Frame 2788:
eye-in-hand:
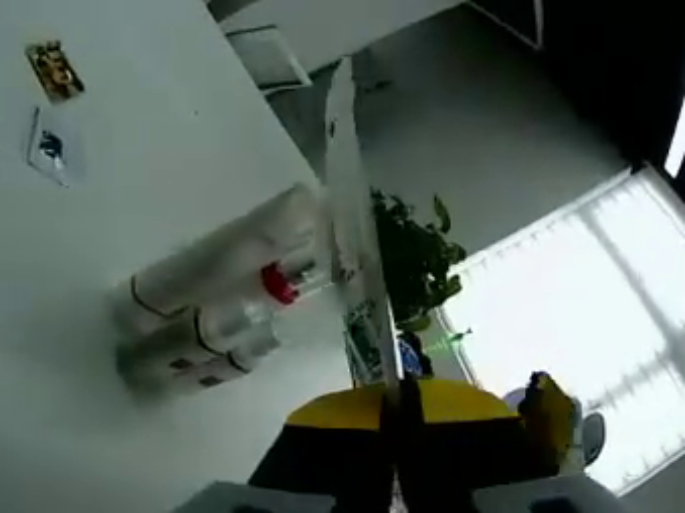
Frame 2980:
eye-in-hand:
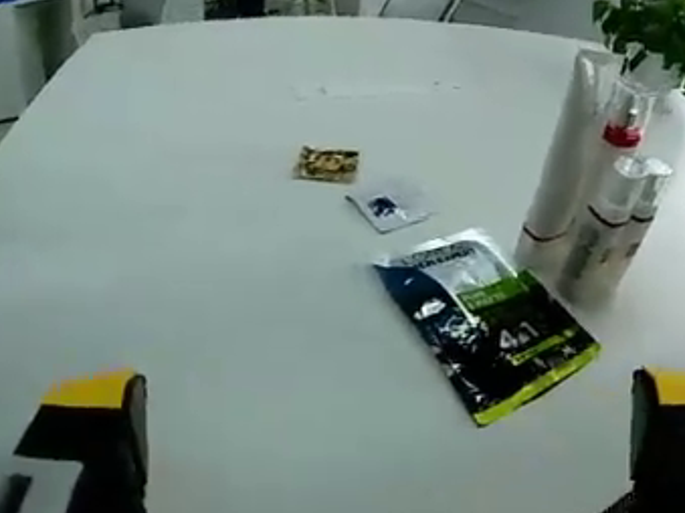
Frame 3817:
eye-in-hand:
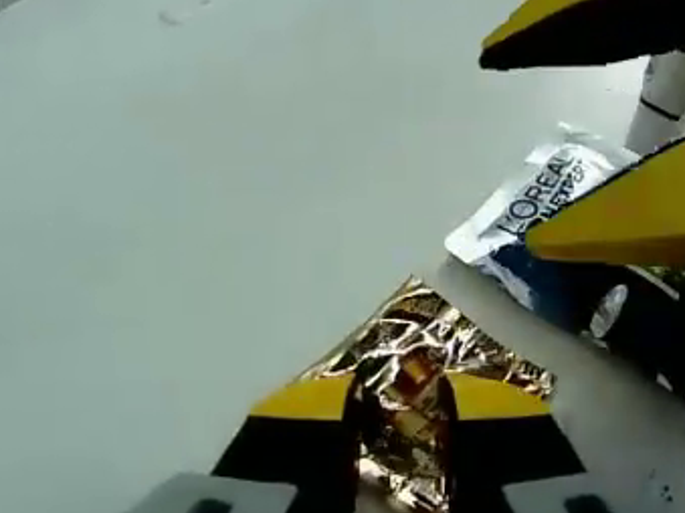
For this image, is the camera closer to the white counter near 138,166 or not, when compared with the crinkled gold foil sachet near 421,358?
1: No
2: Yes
1: No
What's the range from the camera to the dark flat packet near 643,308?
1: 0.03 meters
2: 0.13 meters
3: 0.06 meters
2: 0.13 meters
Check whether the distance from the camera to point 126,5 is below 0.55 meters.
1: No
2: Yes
2: Yes
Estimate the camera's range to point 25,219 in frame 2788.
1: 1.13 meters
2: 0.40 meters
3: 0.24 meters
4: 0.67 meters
3: 0.24 meters
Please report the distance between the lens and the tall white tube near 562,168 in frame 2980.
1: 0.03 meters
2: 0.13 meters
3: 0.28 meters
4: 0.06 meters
3: 0.28 meters
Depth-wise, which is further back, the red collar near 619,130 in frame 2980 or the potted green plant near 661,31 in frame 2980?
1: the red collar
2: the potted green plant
2: the potted green plant
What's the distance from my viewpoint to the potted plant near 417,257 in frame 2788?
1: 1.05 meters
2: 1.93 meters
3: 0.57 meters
1: 1.05 meters
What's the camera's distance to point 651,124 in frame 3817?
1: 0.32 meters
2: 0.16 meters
2: 0.16 meters
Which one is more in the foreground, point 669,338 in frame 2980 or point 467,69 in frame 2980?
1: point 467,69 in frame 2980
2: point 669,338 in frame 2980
2: point 669,338 in frame 2980
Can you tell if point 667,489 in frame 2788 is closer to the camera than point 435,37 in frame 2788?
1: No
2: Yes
2: Yes
